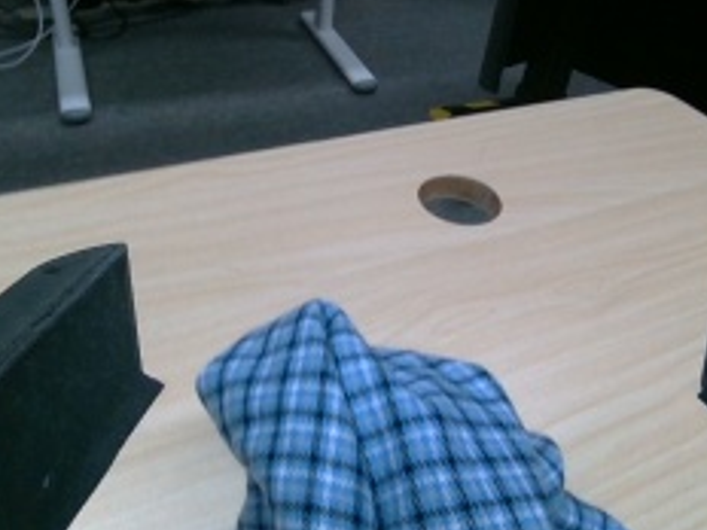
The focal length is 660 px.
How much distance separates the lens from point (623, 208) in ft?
1.322

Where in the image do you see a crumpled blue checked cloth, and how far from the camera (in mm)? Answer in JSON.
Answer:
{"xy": [406, 479], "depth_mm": 154}

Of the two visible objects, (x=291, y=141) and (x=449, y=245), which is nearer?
(x=449, y=245)

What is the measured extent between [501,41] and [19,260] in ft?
3.895

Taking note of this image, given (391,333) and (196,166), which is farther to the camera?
(196,166)

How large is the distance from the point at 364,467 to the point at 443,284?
0.190m

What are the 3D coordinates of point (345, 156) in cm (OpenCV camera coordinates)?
(-0.5, -6.9, 41.8)

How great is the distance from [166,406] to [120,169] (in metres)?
1.281

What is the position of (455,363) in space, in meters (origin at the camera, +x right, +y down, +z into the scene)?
(0.031, 0.030, 0.200)

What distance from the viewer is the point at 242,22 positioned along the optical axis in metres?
2.077

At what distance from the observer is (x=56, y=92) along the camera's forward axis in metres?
1.665

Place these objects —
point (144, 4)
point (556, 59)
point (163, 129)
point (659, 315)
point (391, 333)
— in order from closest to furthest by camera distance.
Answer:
point (391, 333) → point (659, 315) → point (556, 59) → point (163, 129) → point (144, 4)

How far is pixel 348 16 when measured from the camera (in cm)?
219.1

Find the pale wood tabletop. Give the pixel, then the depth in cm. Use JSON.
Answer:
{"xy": [635, 229], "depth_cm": 38.8}

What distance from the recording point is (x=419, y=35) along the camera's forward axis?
212.8 centimetres

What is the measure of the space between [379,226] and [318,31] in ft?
5.766

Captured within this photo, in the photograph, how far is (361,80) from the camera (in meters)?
1.784

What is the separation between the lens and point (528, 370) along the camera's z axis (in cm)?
29.9

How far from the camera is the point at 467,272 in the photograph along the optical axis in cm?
34.5
